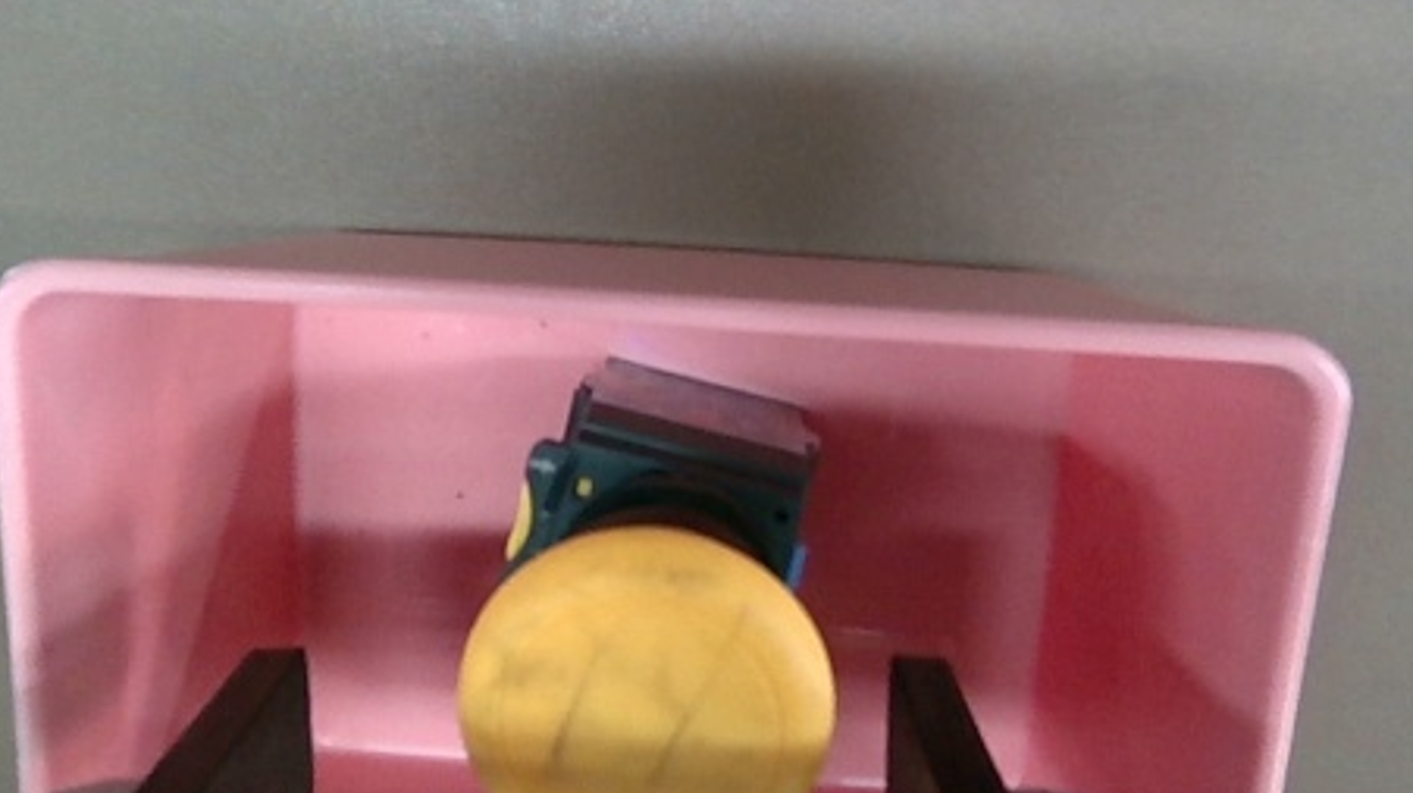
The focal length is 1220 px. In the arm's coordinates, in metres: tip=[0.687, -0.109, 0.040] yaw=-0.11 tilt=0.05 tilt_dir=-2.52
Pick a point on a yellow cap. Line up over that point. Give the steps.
Yellow cap: at (650, 681)
Where the gripper would land: (607, 706)
Gap right in the image: about 0.008 m
Gap up in the image: about 0.025 m
Image right, in the arm's axes = (cos(yaw), sin(yaw)) = (cos(-0.11), sin(-0.11)) = (0.994, -0.110)
Image up, in the arm's axes = (-sin(yaw), cos(yaw)) = (0.110, 0.994)
Move = gap right * image right + gap up * image up = 0.008 * (0.994, -0.110) + 0.025 * (0.110, 0.994) = (0.011, 0.024) m
New position = tip + move = (0.687, -0.109) + (0.011, 0.024) = (0.698, -0.085) m
Distance to move = sqrt(0.011^2 + 0.024^2) = 0.026 m
Lined up to begin with (within 0.02 m)? 0.026 >= 0.02, so no
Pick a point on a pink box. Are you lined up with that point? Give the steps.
Pink box: at (264, 446)
Where the gripper would land: (607, 706)
Gap right in the image: about -0.055 m
Gap up in the image: about 0.028 m
Image right, in the arm's axes = (cos(yaw), sin(yaw)) = (cos(-0.11), sin(-0.11)) = (0.994, -0.110)
Image up, in the arm's axes = (-sin(yaw), cos(yaw)) = (0.110, 0.994)
Move = gap right * image right + gap up * image up = -0.055 * (0.994, -0.110) + 0.028 * (0.110, 0.994) = (-0.052, 0.034) m
New position = tip + move = (0.687, -0.109) + (-0.052, 0.034) = (0.635, -0.075) m
Distance to move = sqrt((-0.052)^2 + 0.034^2) = 0.062 m
Lined up (within 0.02 m)? 0.062 >= 0.02, so no
